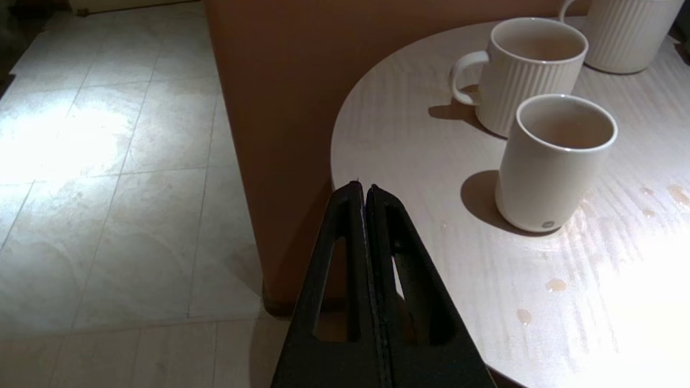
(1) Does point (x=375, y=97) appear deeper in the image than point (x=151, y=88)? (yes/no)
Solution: no
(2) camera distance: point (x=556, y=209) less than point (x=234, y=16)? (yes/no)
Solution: yes
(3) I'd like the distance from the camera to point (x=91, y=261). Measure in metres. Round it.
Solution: 1.25 m
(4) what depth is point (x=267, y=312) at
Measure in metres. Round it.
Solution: 1.16 m
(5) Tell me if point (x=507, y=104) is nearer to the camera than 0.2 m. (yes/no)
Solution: no
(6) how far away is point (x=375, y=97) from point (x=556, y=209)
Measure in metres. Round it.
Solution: 0.26 m
